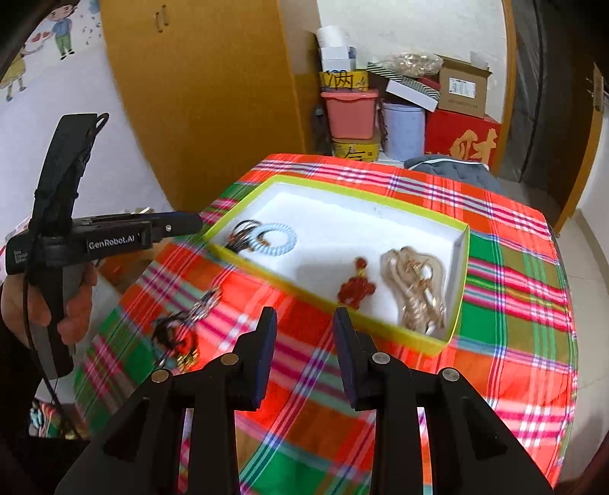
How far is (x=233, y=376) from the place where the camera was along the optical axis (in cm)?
7.1

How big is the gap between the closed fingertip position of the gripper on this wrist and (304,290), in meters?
0.070

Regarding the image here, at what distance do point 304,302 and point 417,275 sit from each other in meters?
0.109

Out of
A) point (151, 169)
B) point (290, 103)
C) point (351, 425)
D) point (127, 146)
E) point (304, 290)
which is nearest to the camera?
point (351, 425)

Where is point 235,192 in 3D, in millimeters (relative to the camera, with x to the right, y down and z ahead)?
(-119, -111, 388)

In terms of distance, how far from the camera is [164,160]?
2.906ft

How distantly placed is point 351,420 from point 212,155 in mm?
943

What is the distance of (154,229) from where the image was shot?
0.494 feet

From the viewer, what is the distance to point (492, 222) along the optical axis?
0.254 metres

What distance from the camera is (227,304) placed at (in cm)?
23.6

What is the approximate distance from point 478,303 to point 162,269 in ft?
1.279

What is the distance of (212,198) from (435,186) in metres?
0.950

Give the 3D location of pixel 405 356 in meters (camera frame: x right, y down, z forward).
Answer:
(0.087, 0.086, 0.173)

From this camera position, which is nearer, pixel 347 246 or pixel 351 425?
pixel 351 425

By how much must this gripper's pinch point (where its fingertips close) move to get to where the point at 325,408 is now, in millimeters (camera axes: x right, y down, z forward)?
(16, 84, 27)

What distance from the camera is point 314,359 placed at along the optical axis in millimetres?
187

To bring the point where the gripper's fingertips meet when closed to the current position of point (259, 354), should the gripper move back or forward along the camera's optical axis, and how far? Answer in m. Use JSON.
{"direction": "back", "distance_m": 0.046}

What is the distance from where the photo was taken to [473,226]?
0.257m

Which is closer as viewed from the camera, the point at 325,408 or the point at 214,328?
the point at 325,408

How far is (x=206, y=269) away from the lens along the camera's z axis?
274 millimetres

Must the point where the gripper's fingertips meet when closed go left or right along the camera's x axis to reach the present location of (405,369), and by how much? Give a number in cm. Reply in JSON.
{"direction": "right", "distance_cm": 3.4}

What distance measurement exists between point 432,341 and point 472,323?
0.074 metres

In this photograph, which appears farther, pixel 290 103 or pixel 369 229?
pixel 290 103

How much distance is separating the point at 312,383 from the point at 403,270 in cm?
12.0

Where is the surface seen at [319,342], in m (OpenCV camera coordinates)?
(0.015, 0.076, 0.197)

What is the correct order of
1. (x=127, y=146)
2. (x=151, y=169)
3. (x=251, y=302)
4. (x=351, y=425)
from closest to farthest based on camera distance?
(x=351, y=425), (x=251, y=302), (x=127, y=146), (x=151, y=169)

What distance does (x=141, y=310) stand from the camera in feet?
0.797
